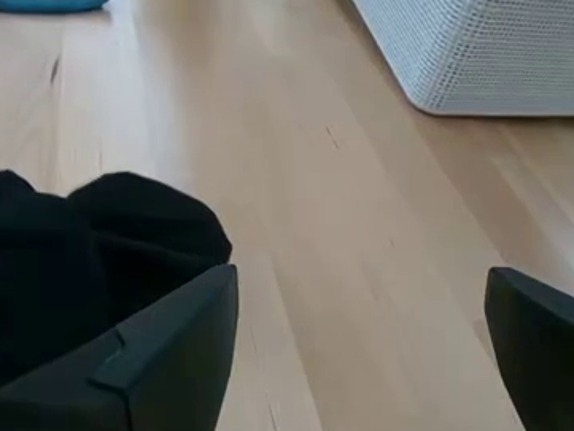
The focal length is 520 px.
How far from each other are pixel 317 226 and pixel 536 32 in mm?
206

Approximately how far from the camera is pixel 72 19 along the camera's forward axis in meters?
0.367

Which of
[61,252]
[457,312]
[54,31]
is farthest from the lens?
[54,31]

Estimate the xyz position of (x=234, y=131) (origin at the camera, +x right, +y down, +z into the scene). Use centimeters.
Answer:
(-3.2, -5.2, 32.2)

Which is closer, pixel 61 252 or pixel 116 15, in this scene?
pixel 61 252

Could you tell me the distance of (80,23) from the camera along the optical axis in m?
0.366

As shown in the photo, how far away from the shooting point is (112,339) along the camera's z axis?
7.2cm

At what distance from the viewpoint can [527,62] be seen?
14.06 inches

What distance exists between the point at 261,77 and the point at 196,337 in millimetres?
318

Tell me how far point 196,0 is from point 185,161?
20.6cm

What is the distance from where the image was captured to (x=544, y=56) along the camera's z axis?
1.161 ft

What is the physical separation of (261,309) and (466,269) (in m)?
0.122

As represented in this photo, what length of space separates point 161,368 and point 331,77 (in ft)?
1.177

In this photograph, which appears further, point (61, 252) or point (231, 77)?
point (231, 77)

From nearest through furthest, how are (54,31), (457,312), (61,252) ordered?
(61,252) < (457,312) < (54,31)

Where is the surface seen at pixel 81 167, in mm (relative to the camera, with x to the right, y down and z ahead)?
(-105, -25, 271)

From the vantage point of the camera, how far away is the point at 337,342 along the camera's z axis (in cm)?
23.2

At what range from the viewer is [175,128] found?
310 millimetres

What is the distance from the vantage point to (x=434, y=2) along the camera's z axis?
0.340 m

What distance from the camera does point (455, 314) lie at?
25.9 centimetres

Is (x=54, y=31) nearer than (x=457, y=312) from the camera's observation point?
No

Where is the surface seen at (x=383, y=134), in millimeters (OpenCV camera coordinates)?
(69, -57, 360)

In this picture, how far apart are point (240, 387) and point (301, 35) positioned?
1.044 feet
